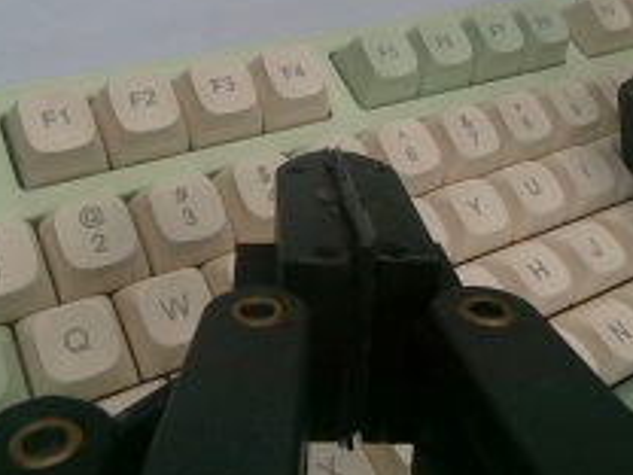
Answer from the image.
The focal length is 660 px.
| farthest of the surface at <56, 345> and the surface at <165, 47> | The surface at <165, 47>. |
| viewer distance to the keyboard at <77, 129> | 13 cm. |
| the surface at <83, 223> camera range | 12 cm. |
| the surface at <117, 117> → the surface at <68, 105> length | 1 cm. |
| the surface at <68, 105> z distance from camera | 13 cm. |
